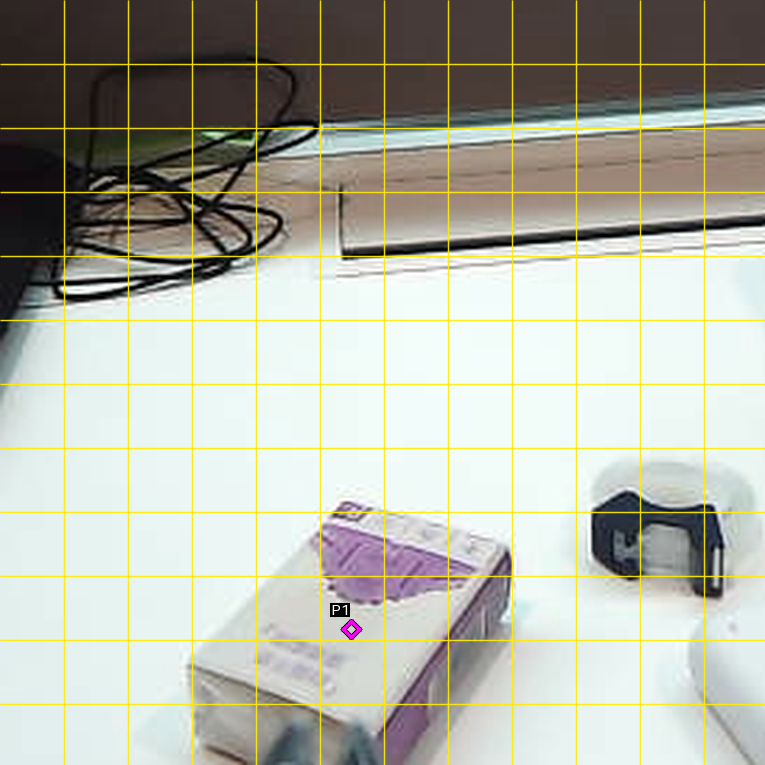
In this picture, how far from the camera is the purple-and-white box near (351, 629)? 313 millimetres
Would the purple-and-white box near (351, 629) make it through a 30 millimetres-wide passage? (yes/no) no
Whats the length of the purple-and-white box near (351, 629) 80 millimetres
